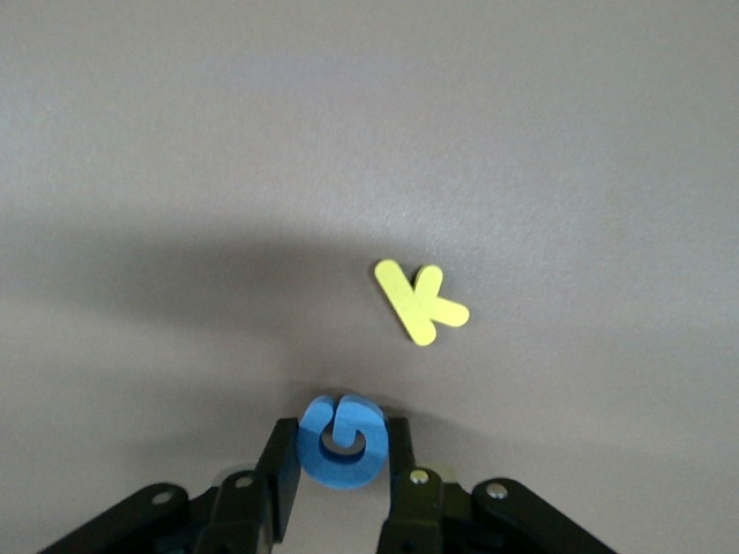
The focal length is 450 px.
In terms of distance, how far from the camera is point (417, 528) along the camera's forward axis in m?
0.090

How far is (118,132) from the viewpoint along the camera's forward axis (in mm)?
152

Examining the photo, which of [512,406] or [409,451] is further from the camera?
[512,406]

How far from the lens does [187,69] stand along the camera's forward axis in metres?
0.152

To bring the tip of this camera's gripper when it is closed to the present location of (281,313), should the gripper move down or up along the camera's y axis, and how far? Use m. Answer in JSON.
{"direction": "up", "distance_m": 0.047}

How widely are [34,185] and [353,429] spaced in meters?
0.137

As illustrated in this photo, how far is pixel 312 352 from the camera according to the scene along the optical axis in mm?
160

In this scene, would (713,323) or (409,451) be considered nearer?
(409,451)

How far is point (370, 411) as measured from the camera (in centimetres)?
14.8

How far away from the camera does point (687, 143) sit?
162mm

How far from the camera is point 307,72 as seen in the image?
0.154m

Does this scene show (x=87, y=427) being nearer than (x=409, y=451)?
No

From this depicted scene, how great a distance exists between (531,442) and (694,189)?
0.366ft

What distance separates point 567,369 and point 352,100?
125 mm

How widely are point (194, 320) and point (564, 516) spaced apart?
0.415 feet

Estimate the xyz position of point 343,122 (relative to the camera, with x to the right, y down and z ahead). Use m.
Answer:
(-0.010, -0.055, 0.156)

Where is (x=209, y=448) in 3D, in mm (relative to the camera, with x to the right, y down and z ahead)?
(-59, 61, 160)

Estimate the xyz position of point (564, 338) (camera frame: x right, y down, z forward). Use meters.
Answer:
(0.071, 0.022, 0.165)

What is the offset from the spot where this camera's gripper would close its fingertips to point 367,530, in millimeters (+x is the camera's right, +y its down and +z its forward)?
(9, 34, 2)

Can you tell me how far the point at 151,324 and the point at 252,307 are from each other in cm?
3.6

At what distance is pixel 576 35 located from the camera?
15.8cm

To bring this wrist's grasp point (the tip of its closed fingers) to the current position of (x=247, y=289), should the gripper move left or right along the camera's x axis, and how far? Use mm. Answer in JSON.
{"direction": "left", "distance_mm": 33}

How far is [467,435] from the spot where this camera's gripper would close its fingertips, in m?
0.046

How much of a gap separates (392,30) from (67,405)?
0.175 m

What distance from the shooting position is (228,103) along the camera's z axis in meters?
0.154
